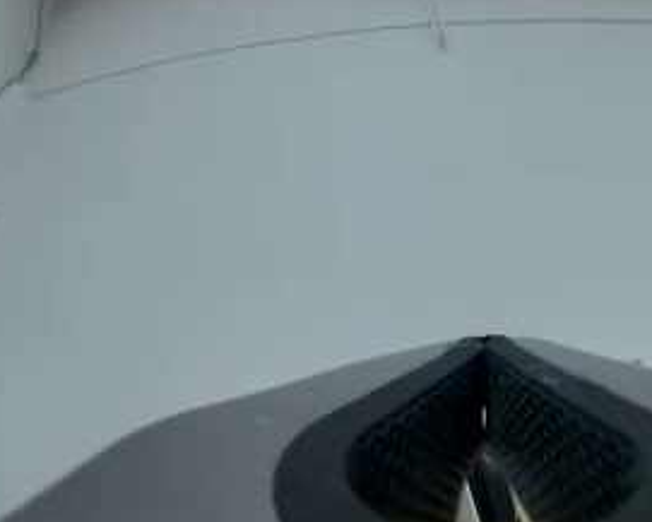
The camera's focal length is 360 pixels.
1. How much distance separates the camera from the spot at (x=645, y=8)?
85.5 centimeters
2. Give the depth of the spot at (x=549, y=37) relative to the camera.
93.2 centimeters
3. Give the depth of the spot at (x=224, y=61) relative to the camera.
117.5 centimeters
